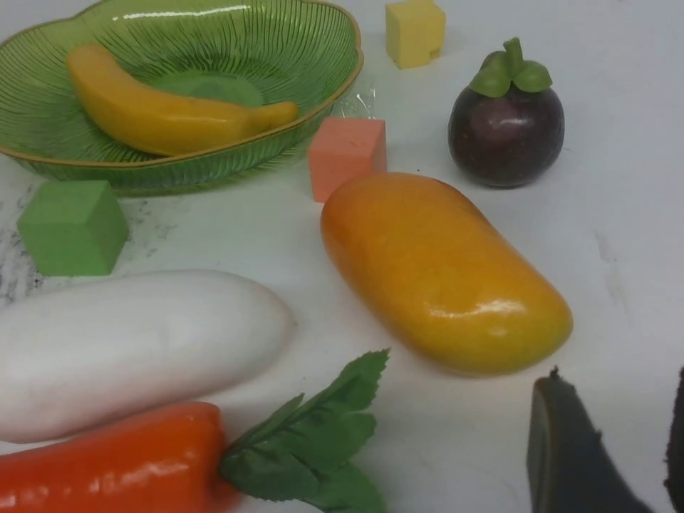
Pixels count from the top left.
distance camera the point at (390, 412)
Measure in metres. It's roughly 0.254 metres from the lens.
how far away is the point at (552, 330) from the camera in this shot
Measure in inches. About 9.1 inches from the camera.
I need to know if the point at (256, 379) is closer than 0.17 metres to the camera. no
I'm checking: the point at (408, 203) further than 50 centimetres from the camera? no
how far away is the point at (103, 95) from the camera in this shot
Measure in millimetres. That's 390 millimetres.
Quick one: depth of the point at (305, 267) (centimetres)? The camera is 32.1 centimetres from the point at (305, 267).
